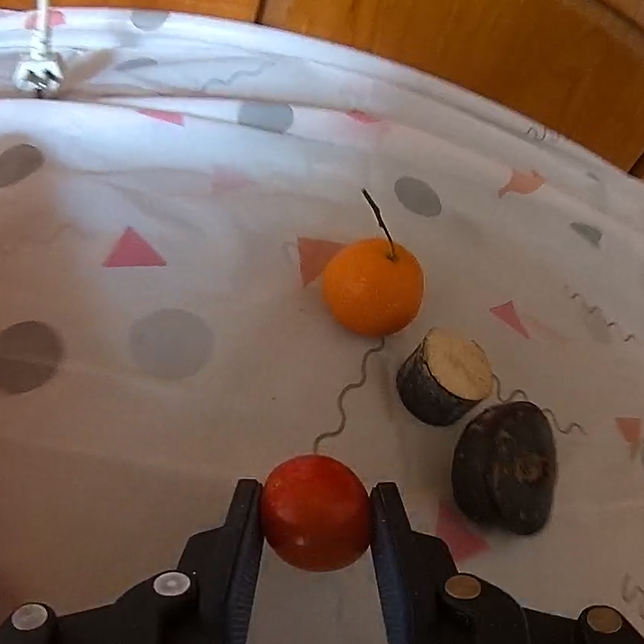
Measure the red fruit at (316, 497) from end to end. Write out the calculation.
Real size ≈ 2.7 cm
Edges: (316, 454), (316, 571)
Size in pixels = 571 - 454 = 117 px
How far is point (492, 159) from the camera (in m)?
0.255
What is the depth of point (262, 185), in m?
0.223
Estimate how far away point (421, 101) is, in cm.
30.0
